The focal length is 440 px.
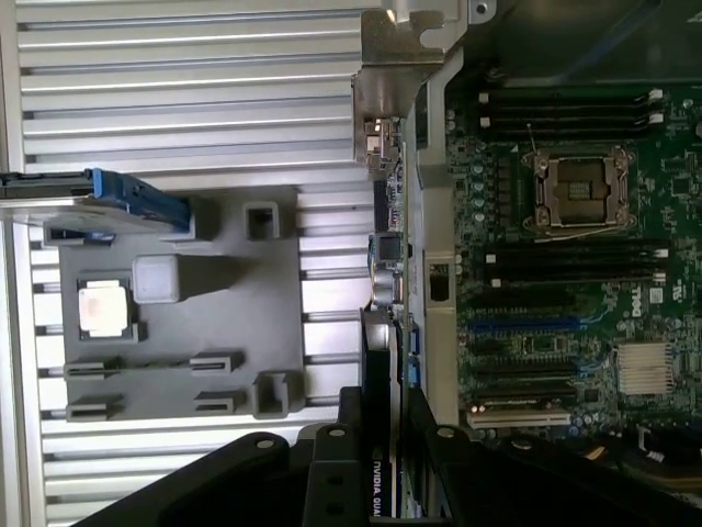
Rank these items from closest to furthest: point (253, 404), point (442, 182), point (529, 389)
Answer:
1. point (442, 182)
2. point (253, 404)
3. point (529, 389)

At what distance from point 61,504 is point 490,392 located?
1.352 feet

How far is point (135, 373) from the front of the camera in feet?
1.29

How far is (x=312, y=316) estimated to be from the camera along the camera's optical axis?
0.40 metres

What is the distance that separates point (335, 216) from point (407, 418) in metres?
0.28

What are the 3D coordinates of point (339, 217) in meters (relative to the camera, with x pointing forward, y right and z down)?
(0.398, -0.011, -0.046)

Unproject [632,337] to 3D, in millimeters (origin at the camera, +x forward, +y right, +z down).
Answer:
(382, 250, 62)

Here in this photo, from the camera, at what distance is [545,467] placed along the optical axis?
95 millimetres

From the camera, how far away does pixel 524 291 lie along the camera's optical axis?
378 mm

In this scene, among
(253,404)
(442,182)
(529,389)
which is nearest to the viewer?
(442,182)

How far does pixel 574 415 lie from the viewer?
37.8 cm

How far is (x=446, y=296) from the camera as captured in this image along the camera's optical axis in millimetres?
229

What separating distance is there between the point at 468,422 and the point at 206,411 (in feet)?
0.75

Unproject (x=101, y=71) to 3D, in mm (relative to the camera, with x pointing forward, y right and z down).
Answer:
(395, -231, -181)

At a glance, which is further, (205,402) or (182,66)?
(182,66)

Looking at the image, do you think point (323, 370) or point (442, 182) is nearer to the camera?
point (442, 182)

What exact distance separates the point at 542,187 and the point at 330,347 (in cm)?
23.5

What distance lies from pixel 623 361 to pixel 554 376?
0.06 m

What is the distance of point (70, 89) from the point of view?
1.298 ft

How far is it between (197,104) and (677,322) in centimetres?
47.0

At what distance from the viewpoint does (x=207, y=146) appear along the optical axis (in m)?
0.40

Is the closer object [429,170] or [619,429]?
[429,170]

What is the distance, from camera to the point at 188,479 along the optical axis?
0.297ft
